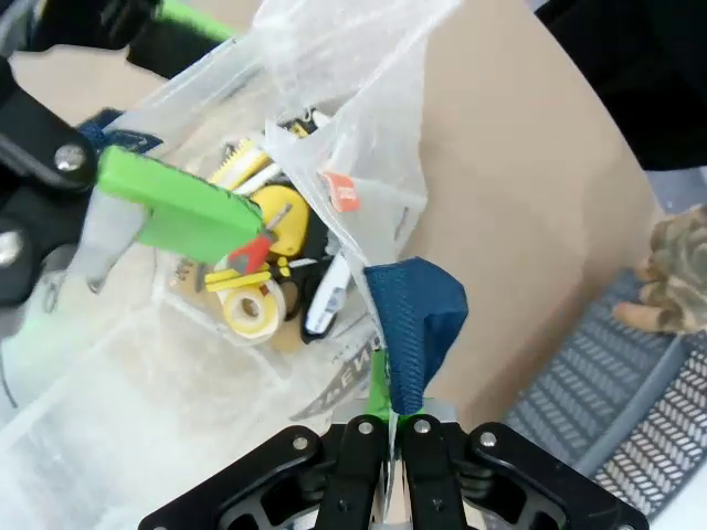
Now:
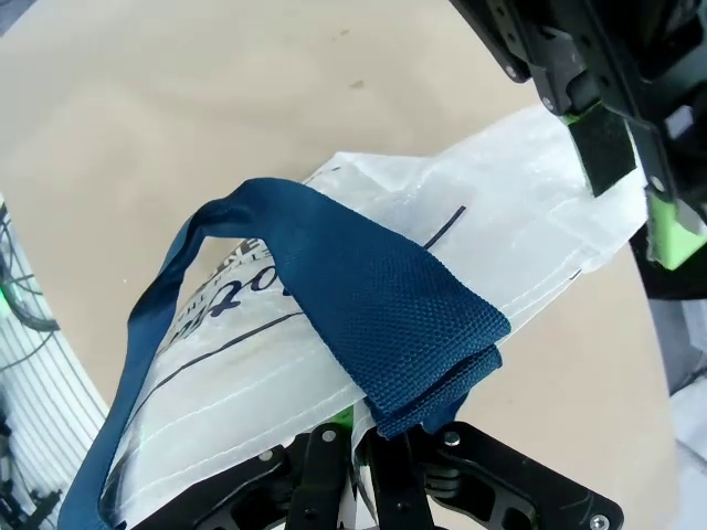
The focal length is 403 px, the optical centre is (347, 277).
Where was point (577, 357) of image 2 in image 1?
[528, 234]
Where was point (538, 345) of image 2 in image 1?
[483, 232]
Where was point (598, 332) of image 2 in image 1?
[543, 204]
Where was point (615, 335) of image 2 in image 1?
[563, 202]
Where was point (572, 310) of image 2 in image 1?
[508, 189]
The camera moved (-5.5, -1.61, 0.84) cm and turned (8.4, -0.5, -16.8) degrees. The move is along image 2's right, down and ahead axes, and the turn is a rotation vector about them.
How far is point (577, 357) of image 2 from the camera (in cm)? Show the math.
In image 1: (528, 234)
Lens distortion: too large to triangulate
Depth ≈ 35.9 cm
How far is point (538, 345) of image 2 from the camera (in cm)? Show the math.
In image 1: (483, 232)
Lens distortion: too large to triangulate
Depth ≈ 36.4 cm
